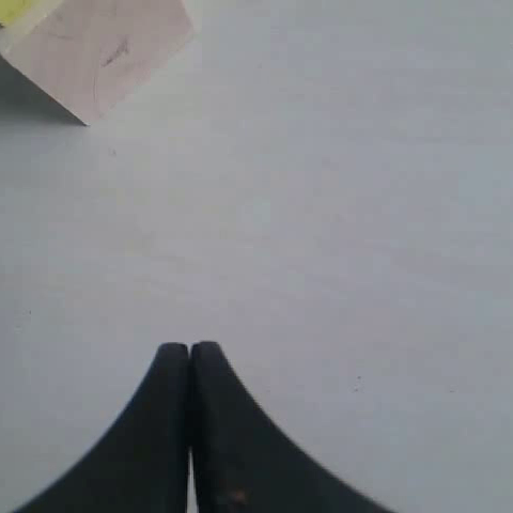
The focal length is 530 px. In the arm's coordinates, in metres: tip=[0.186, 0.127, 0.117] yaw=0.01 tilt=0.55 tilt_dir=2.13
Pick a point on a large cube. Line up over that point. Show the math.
Large cube: at (105, 48)
Where the gripper would land: (268, 337)
Offset right in the image ~ -0.073 m
Offset up in the image ~ 0.136 m
Image right, in the arm's axes = (cos(yaw), sin(yaw)) = (cos(0.01), sin(0.01)) = (1.000, 0.010)
Image up, in the arm's axes = (-sin(yaw), cos(yaw)) = (-0.010, 1.000)
Move = offset right * image right + offset up * image up = -0.073 * (1.000, 0.010) + 0.136 * (-0.010, 1.000) = (-0.074, 0.135) m
Target = tip + move = (0.186, 0.127) + (-0.074, 0.135) = (0.112, 0.262) m
Length of the move = sqrt((-0.074)**2 + 0.135**2) = 0.154 m
Lined up to begin with (within 0.02 m)? 0.154 >= 0.02, so no
